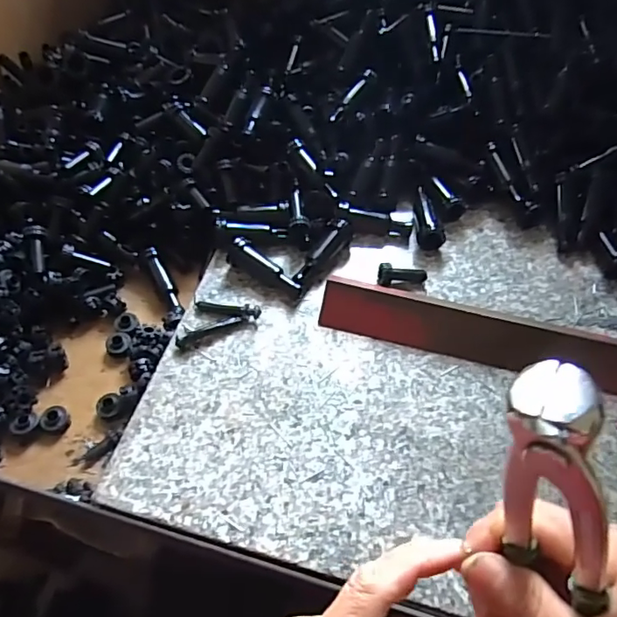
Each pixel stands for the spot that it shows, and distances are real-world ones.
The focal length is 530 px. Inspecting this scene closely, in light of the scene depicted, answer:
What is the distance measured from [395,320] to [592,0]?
1.141 ft

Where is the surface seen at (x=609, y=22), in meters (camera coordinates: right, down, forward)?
(0.265, -0.252, 0.469)

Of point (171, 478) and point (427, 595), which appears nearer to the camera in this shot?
point (427, 595)

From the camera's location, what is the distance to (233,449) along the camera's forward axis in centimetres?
35.3

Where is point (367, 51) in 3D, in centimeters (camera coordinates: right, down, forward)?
(5.6, -24.5, 50.7)

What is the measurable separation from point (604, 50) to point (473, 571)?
0.47m

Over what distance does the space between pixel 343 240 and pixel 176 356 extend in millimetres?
166

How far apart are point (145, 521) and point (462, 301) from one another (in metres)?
0.28

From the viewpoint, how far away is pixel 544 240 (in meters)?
0.47

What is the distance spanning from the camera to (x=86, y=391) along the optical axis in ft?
1.30

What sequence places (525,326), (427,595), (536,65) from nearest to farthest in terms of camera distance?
(427,595) → (525,326) → (536,65)

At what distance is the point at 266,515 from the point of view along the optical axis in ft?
1.08

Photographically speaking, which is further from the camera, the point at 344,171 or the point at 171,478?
the point at 344,171

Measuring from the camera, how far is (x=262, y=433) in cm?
36.0

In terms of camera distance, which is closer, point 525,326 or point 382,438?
point 382,438

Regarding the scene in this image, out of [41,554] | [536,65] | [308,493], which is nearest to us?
[308,493]

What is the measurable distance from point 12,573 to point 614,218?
1.12 m

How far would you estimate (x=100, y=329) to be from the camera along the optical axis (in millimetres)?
435

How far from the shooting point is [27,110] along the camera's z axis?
503mm

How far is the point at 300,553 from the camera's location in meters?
0.32

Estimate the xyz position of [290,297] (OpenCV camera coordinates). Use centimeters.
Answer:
(-1.4, -0.9, 42.1)

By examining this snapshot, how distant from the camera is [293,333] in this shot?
408 millimetres

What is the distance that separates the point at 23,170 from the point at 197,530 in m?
0.31
